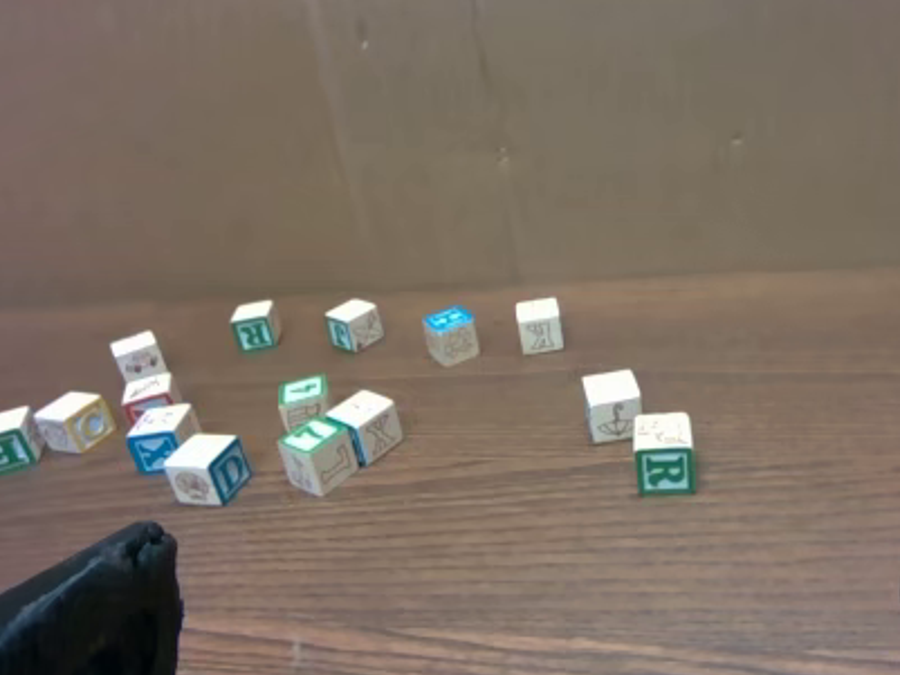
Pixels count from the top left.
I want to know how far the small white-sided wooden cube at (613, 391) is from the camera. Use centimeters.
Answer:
About 41.9 centimeters.
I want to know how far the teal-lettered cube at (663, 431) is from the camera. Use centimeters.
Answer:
About 37.8 centimeters.
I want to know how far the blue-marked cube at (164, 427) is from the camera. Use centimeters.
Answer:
About 45.1 centimeters.
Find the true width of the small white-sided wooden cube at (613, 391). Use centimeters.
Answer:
About 3.2 centimeters.
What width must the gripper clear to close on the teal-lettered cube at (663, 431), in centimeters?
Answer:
About 2.9 centimeters.
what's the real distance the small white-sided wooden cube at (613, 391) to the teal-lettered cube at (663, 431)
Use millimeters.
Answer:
About 50 millimeters.
